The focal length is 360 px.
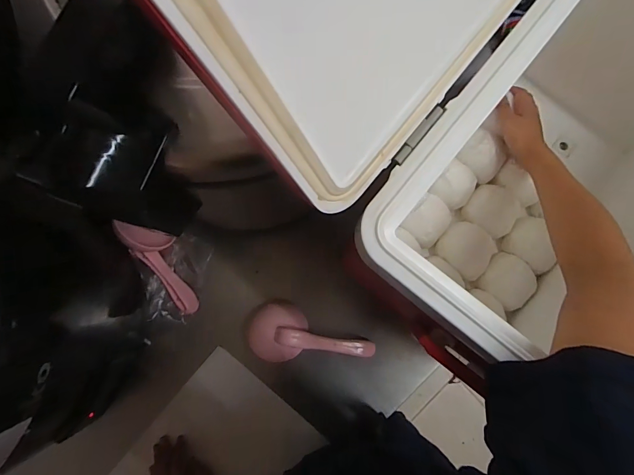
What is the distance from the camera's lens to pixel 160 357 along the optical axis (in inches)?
24.69

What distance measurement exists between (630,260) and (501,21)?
0.247 meters

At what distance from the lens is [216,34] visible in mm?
152

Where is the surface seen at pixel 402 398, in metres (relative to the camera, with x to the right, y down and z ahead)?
(0.138, 0.262, 0.590)

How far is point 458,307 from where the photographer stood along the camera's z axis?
10.68 inches

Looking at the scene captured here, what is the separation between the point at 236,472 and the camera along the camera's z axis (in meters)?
0.552

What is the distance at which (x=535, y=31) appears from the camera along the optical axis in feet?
1.000

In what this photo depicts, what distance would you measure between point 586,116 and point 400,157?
1.555 feet

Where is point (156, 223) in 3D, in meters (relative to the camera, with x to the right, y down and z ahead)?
(-0.142, -0.013, 0.321)

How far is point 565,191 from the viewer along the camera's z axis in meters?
0.413

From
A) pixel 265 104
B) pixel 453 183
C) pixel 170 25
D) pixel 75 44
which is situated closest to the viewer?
pixel 170 25

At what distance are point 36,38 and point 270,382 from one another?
21.32 inches

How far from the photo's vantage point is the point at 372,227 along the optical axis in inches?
10.85

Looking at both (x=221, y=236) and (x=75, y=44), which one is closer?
(x=75, y=44)

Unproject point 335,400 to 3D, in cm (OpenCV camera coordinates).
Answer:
(3.1, 27.0, 60.1)

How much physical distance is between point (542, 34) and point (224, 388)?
0.602 metres

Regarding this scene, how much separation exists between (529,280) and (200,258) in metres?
0.510

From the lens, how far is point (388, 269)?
271mm

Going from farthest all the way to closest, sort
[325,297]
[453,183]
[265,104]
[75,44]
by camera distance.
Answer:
[325,297] > [453,183] > [75,44] > [265,104]

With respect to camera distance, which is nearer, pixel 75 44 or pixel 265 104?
pixel 265 104

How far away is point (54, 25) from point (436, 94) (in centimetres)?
25.5

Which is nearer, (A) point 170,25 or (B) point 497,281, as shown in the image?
(A) point 170,25

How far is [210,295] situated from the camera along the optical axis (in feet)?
1.926
